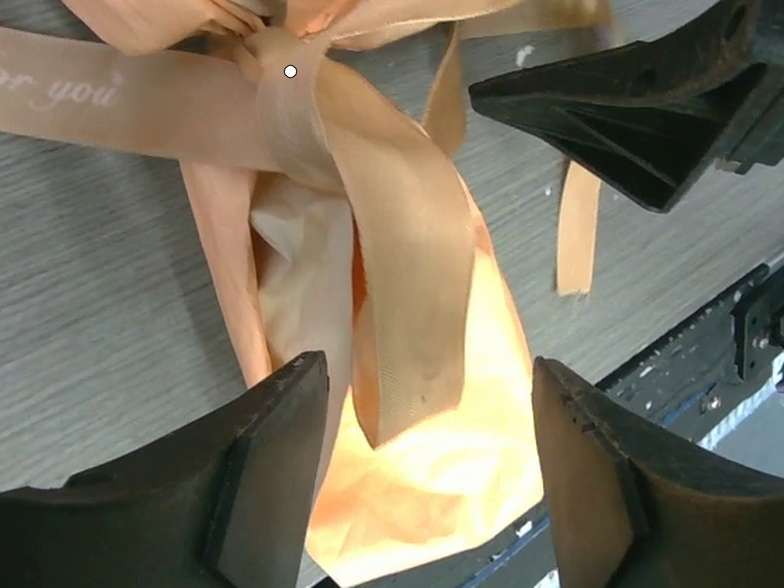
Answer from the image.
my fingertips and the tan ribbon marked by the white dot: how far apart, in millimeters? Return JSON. {"result_mm": 73}
